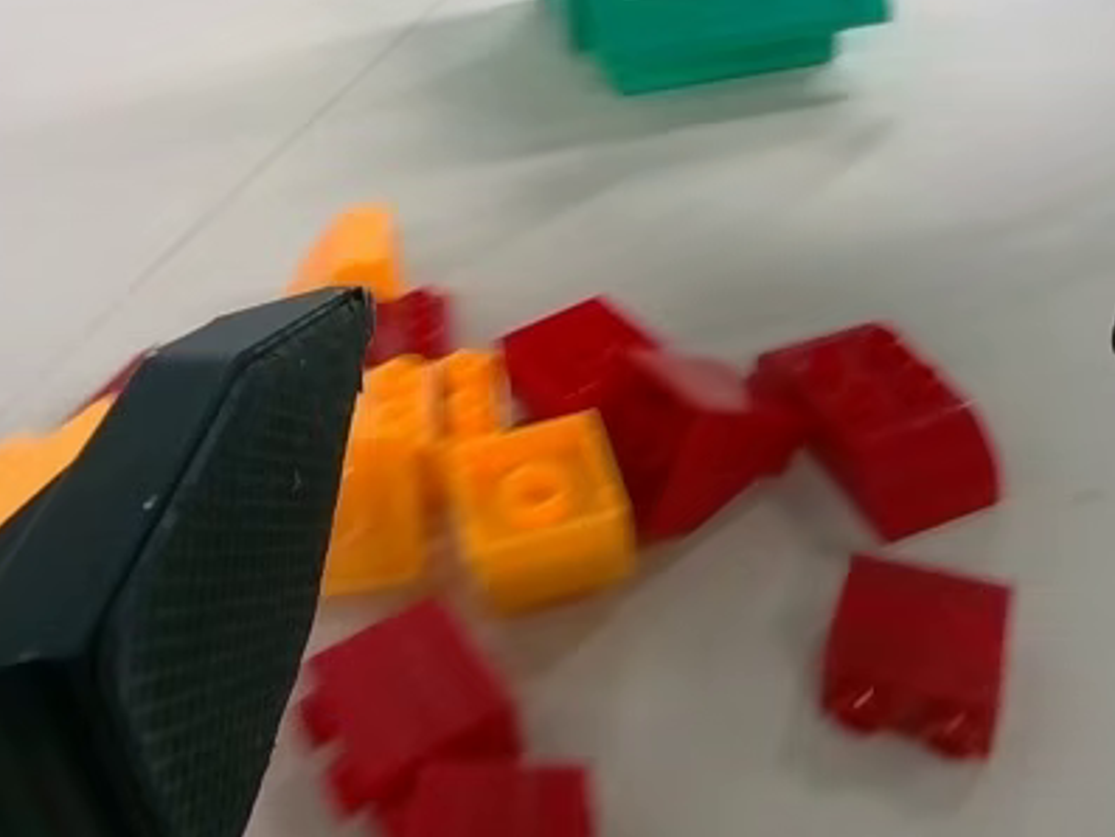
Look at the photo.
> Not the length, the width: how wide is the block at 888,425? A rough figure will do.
32 mm
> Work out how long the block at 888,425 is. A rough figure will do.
51 mm
